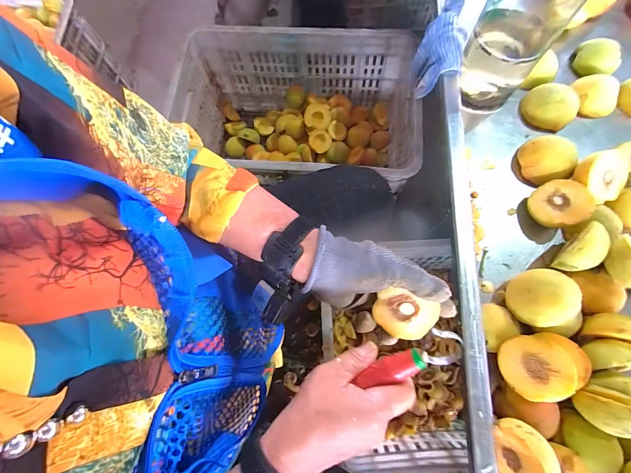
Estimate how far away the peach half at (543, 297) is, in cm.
32.4
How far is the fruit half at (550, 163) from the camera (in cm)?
39.0
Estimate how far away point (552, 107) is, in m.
0.393
